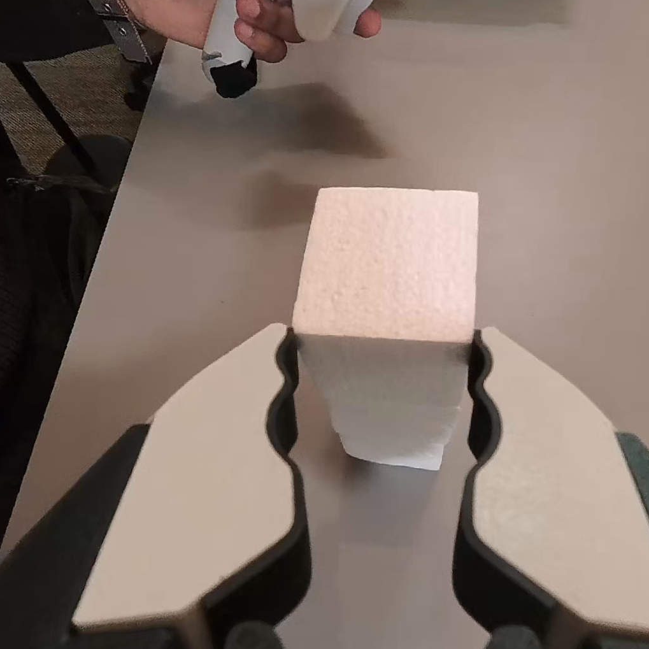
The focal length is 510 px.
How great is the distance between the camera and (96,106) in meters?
1.529

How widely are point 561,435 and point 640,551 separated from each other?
2.5cm

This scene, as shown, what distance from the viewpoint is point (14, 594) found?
0.068 metres

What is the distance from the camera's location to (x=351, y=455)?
0.242 m

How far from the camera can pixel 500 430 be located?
0.294ft

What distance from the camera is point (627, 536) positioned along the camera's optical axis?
0.220 feet

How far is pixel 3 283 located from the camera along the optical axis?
352 millimetres

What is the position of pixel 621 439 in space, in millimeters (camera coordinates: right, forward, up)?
(54, 86, -21)

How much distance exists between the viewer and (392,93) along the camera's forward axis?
0.393m

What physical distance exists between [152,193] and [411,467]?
0.834ft

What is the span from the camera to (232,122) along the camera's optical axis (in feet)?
1.302

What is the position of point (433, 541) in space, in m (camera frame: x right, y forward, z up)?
(0.055, 0.240, -0.107)

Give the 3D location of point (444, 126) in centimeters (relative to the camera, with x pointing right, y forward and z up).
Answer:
(8.9, 37.1, 14.1)

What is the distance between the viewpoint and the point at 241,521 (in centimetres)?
7.5
